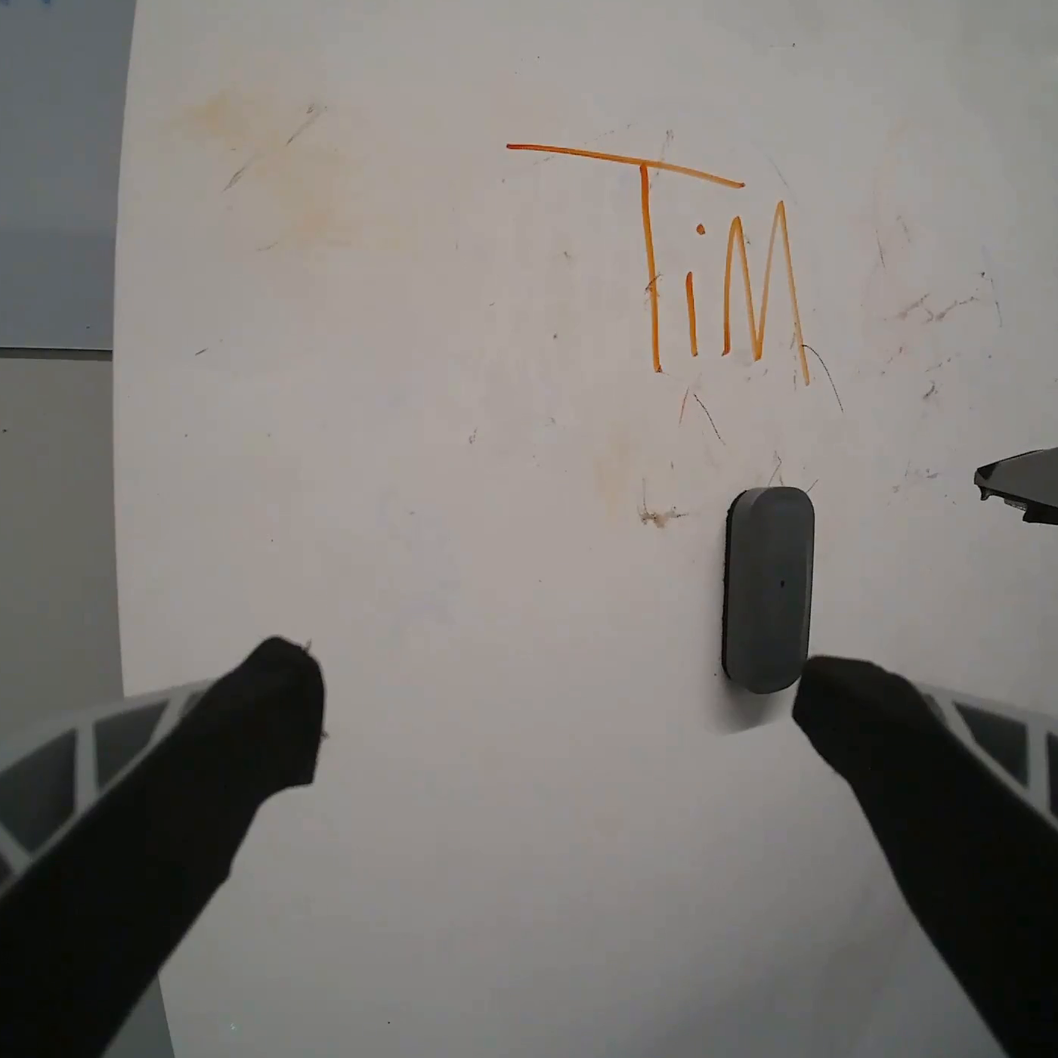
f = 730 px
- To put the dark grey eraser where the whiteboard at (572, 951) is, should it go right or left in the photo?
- left
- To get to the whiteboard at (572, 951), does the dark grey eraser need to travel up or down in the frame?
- down
